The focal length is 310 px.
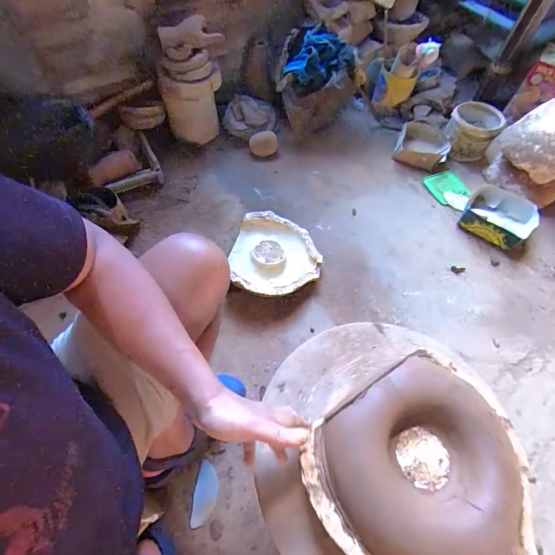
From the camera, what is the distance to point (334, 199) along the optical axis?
1051 mm

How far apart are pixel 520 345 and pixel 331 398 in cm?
65.9

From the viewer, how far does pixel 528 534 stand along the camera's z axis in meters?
0.380

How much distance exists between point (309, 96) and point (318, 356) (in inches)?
39.63

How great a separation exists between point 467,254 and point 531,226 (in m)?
0.284

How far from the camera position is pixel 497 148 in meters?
1.144

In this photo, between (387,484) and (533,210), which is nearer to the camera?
(387,484)

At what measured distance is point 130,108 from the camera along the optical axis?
111.3cm

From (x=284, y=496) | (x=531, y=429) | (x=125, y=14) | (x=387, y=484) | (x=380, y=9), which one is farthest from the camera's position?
(x=380, y=9)

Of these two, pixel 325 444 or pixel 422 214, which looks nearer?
pixel 325 444

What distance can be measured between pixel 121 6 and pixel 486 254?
4.337 ft

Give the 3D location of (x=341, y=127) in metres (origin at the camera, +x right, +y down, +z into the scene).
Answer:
(0.254, -0.597, 1.258)

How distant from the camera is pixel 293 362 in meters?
0.533

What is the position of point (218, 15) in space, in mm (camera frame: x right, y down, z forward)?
(-216, -956, 1162)

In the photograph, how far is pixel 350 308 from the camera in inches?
35.63

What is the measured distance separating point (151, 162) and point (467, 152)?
3.735 feet

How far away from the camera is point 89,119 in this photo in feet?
3.259

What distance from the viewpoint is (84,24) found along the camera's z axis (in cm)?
93.3

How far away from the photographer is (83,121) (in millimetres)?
979

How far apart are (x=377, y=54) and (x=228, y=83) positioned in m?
0.570

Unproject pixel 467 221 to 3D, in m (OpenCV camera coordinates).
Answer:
(0.608, -0.179, 1.012)

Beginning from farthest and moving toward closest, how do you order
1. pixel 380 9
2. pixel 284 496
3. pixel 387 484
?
1. pixel 380 9
2. pixel 284 496
3. pixel 387 484

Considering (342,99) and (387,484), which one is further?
(342,99)
